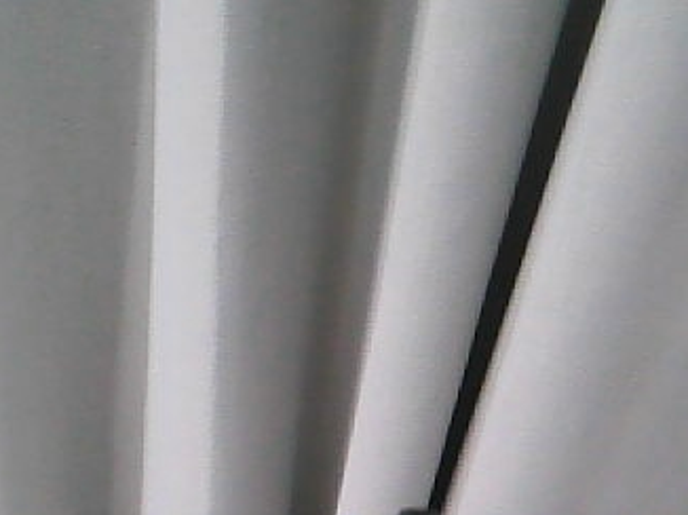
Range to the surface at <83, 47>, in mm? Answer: about 444 millimetres
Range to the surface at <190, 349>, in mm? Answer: about 429 millimetres
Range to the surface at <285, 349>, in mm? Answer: about 437 millimetres
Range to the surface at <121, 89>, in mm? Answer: about 460 millimetres
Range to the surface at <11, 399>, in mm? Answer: about 508 millimetres
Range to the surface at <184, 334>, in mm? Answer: about 431 millimetres
